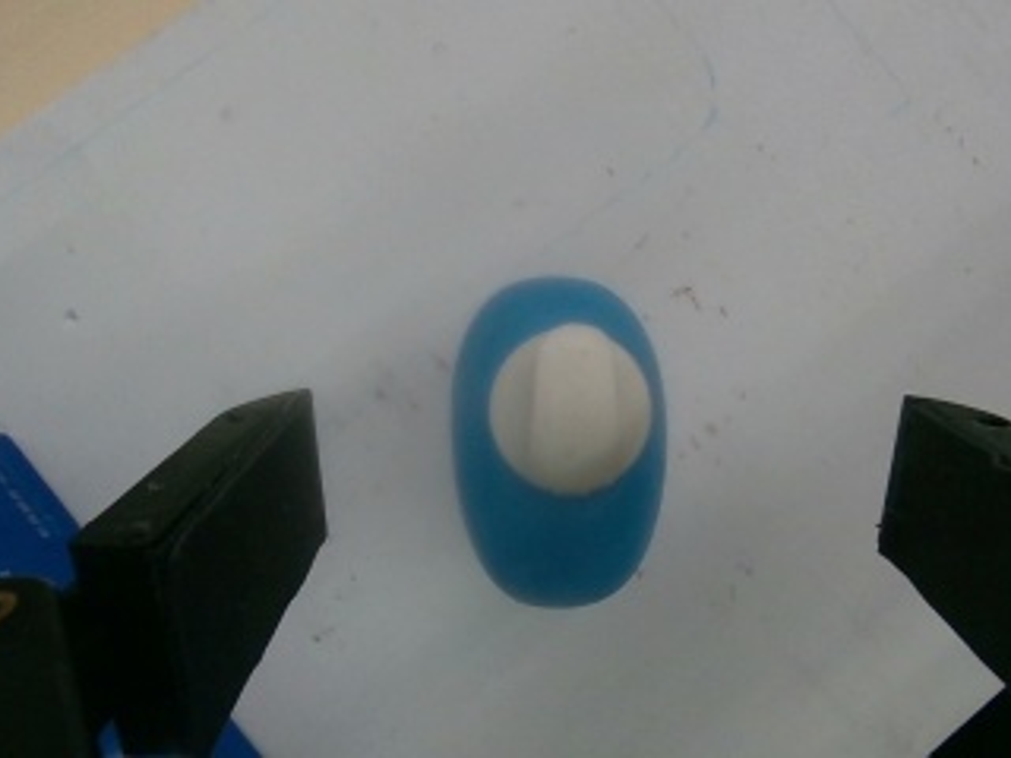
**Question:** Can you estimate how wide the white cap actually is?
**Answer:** 1.2in

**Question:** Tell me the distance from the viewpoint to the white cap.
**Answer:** 5.1in

